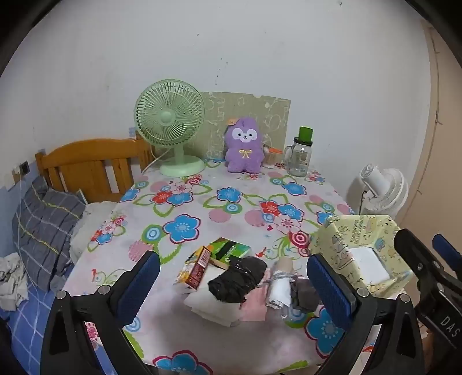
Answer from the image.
If I want to set a napkin beside the green desk fan on the side away from the purple plush toy, which side of the green desk fan is that in the image, left or right?
Left
Does the purple plush toy miss out on being the more distant of it and the green packet at column 222, row 247 from the lens?
No
If the aim is to nudge the green desk fan so it ends up further from the purple plush toy, should the gripper contact the green desk fan on its right or left side from the camera's perspective?
Right
A time-of-flight sensor at the camera times light round trips. Which gives the longer round trip: the purple plush toy or the green packet at column 222, row 247?
The purple plush toy
Picture a shutter sliding down over the image from the top. Which gets covered first: the purple plush toy or the green packet at column 222, row 247?
The purple plush toy
If y coordinates were measured upward from the bottom edge of the photo, which of the green packet at column 222, row 247 or the green desk fan would have the larger y?
The green desk fan
